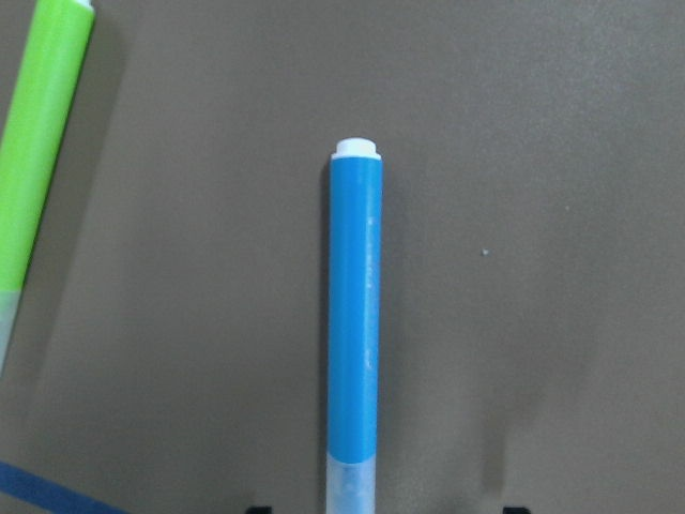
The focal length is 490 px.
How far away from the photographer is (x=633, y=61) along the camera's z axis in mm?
154

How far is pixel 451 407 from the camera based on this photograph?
16.1cm

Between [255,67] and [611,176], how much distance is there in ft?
0.388

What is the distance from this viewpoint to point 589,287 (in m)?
0.158

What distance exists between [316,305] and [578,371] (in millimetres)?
87

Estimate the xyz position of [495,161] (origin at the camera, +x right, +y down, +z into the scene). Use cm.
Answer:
(4.8, -3.0, 15.7)

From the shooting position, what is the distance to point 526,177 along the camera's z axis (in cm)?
15.7

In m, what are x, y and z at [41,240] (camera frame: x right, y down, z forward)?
(-0.099, -0.005, 0.162)

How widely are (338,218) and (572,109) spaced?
82 millimetres

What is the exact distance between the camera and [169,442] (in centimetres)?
16.4

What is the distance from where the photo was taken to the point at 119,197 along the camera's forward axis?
0.161m

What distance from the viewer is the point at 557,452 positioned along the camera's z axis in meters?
0.161

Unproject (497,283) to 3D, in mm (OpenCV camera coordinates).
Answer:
(50, 9, 159)

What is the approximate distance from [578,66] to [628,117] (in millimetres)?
22

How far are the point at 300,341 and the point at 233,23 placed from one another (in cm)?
10.4

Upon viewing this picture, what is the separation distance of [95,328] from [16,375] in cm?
3.2

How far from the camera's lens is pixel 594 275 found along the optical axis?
0.517 feet

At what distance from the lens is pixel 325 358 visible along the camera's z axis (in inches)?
6.34
